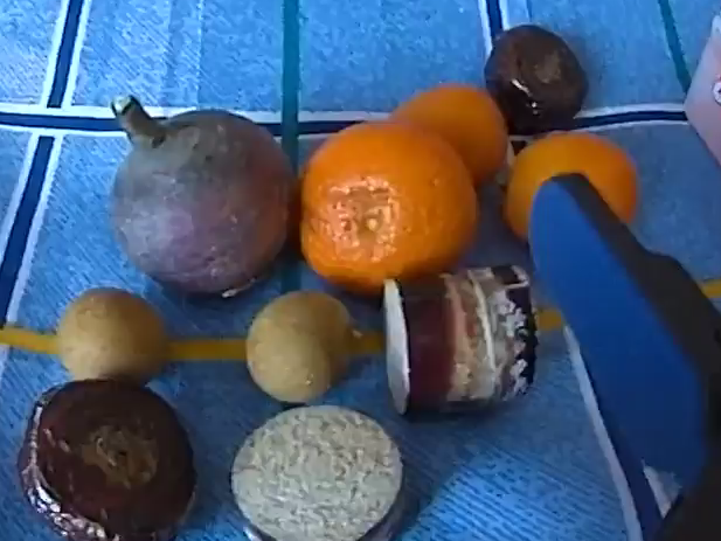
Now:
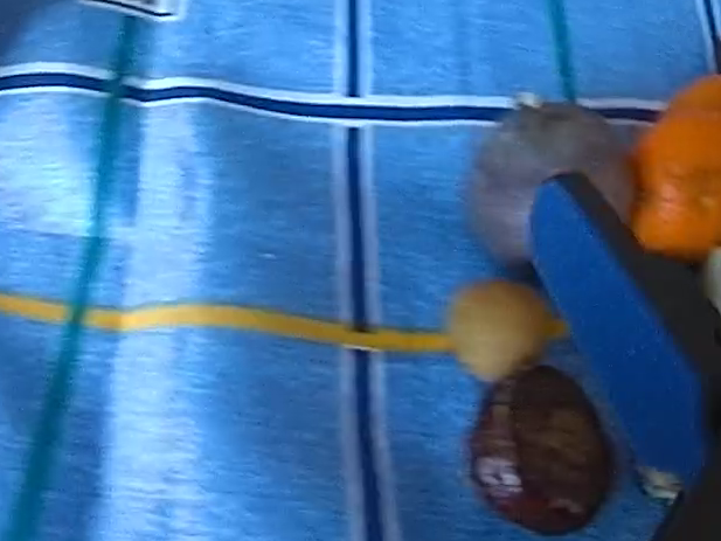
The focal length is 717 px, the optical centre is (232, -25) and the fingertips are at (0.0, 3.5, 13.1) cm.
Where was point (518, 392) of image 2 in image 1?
[55, 402]
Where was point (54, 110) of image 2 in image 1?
out of view
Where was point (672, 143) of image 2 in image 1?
[336, 159]
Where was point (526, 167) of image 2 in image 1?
[141, 177]
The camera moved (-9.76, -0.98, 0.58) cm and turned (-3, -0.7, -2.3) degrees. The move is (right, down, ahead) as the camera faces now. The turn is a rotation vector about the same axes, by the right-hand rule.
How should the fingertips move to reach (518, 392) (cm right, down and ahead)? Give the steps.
In image 1: (55, 402)
Lens distortion: too large to triangulate
Estimated depth ≈ 12.5 cm
Right of the camera ≈ 6.1 cm
Down from the camera ≈ 8.9 cm
From the fingertips = (right, down, depth) - fingertips = (6.1, 8.9, 12.5) - (0.0, 3.5, 13.1) = (6.1, 5.4, -0.6) cm
Between the fingers? no
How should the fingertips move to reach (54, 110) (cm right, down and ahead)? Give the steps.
In image 1: out of view, so can't triangulate
Estimated depth ≈ 22.2 cm
Right of the camera ≈ -5.7 cm
Down from the camera ≈ 4.3 cm
From the fingertips = (right, down, depth) - fingertips = (-5.7, 4.3, 22.2) - (0.0, 3.5, 13.1) = (-5.7, 0.8, 9.1) cm
Between the fingers? no
